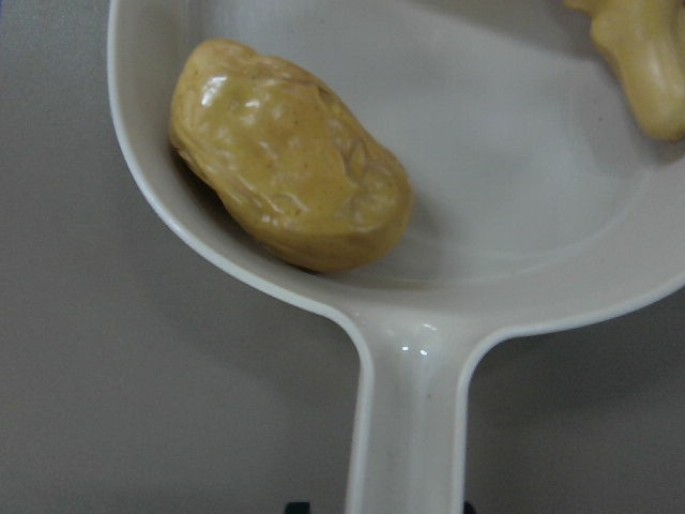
From the viewpoint of this photo, the point at (428, 25) is 202mm away.
The point at (480, 44) appears at a camera distance of 201mm.
The scene depth at the point at (186, 484) is 203mm.
The point at (529, 339) sits 200mm from the camera.
The camera sees the point at (32, 17) at a depth of 209mm.
Relative to the camera, the point at (610, 323) sits at a depth of 199mm.
